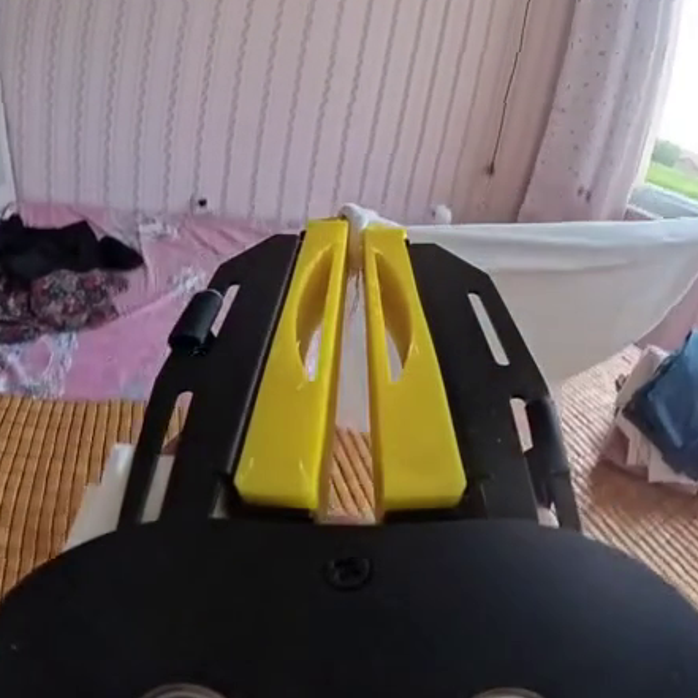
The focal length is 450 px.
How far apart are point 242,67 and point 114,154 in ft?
2.232

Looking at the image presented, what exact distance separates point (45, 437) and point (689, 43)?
3.160 meters

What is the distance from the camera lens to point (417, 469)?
71mm

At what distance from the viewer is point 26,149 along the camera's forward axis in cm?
147.4

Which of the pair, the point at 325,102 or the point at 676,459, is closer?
the point at 676,459

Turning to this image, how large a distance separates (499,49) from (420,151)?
705 mm

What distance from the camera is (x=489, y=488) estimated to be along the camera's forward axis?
69 millimetres

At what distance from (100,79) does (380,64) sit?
4.161 ft

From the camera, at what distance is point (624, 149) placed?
5.995 feet

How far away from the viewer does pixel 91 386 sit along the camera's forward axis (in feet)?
3.138

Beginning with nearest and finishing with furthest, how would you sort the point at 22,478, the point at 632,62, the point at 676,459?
the point at 22,478
the point at 676,459
the point at 632,62

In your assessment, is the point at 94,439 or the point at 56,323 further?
the point at 56,323

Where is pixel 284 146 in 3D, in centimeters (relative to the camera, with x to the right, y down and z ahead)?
(-30.6, -91.0, 187.7)

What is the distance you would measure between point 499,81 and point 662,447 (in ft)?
6.433

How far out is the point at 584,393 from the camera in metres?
1.261

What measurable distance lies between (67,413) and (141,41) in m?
1.464

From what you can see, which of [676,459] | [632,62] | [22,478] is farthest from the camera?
[632,62]

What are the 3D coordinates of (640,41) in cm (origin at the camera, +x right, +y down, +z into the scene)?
(148.1, -141.8, 155.0)

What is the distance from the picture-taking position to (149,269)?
4.640ft

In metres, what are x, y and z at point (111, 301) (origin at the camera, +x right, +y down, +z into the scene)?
(-0.699, -0.107, 1.217)

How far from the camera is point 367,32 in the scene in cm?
164.4

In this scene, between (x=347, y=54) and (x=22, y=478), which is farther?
(x=347, y=54)

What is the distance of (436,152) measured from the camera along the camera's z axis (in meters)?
2.164
